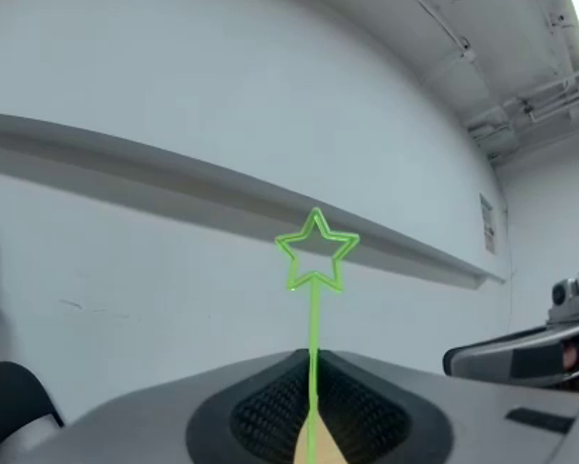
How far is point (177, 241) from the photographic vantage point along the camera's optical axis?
2.334 feet

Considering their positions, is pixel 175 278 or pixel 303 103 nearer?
pixel 175 278

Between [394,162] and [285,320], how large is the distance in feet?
3.166

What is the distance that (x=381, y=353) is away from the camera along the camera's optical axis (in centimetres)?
96.4

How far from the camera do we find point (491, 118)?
1.677 meters

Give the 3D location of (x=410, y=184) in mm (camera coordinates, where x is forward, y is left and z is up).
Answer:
(1075, -667, 276)

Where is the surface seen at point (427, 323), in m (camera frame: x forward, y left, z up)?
(1.162, -0.898, -0.602)

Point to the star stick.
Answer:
(313, 258)

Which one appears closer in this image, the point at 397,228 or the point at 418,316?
the point at 397,228

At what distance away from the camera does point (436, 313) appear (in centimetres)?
122.1

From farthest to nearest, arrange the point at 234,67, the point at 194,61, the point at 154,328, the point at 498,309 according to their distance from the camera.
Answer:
1. the point at 498,309
2. the point at 234,67
3. the point at 194,61
4. the point at 154,328

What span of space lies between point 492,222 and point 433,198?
1443mm

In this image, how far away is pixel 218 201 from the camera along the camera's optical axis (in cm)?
79.6

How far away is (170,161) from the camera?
25.92 inches

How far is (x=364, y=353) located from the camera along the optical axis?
92.1 centimetres

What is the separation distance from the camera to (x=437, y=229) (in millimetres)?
1116

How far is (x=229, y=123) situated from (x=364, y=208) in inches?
24.36

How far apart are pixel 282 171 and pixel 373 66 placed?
1.222 meters
